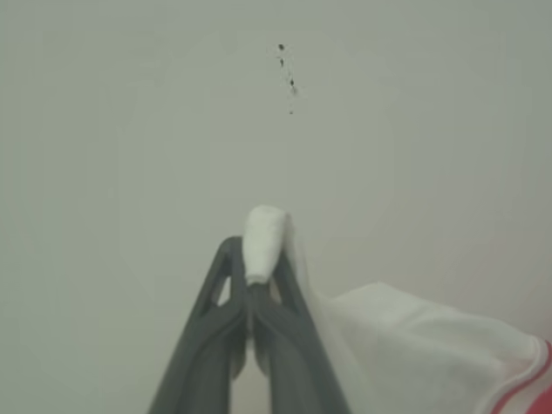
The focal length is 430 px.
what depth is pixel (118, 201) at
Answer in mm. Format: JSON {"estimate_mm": 363}
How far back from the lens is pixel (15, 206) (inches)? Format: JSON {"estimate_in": 13.6}
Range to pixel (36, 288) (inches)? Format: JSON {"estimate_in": 13.7}
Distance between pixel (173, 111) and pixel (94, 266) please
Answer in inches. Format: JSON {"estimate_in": 5.9}
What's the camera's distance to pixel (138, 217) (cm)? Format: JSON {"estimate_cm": 36.8}
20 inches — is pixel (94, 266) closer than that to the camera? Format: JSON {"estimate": true}
